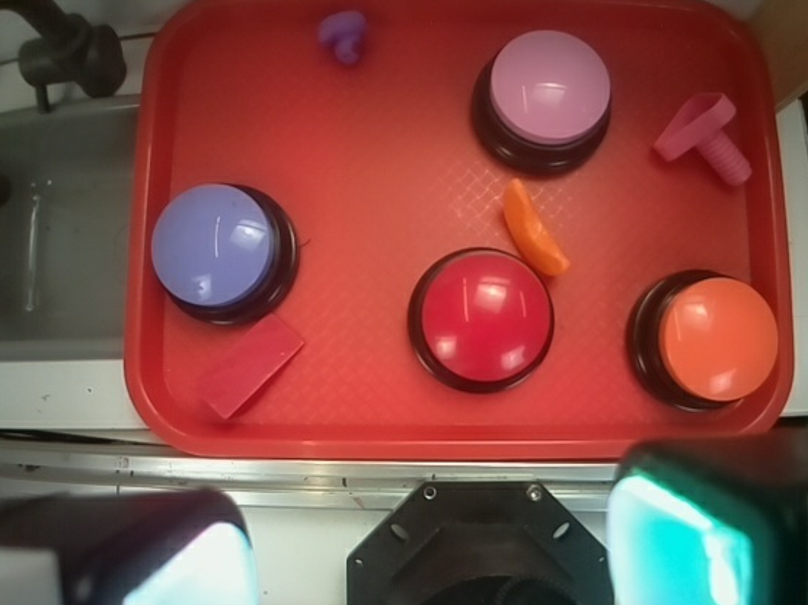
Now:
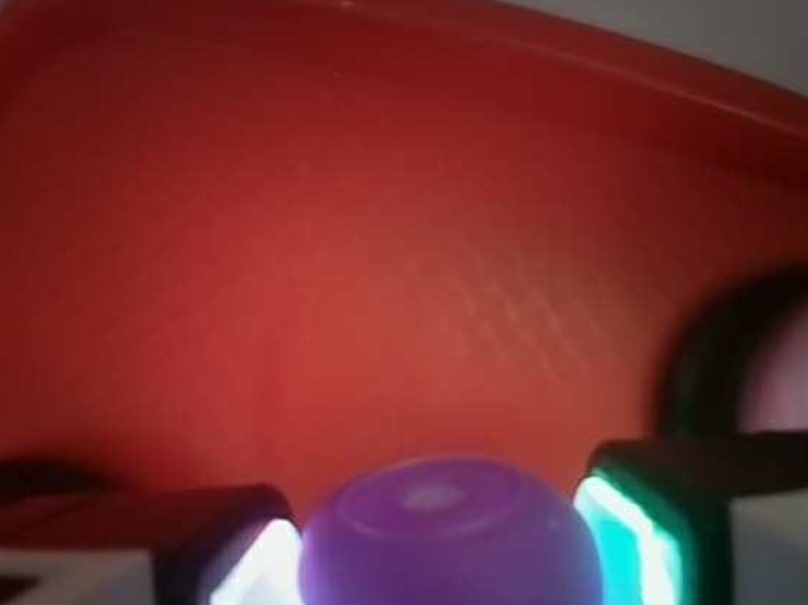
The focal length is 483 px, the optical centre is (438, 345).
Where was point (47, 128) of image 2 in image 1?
[210, 72]
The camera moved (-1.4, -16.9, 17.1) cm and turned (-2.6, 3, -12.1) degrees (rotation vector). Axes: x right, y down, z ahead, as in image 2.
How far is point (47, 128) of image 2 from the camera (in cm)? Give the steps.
Match in image 1: (210, 72)
Lens distortion: too large to triangulate
Depth ≈ 12.9 cm
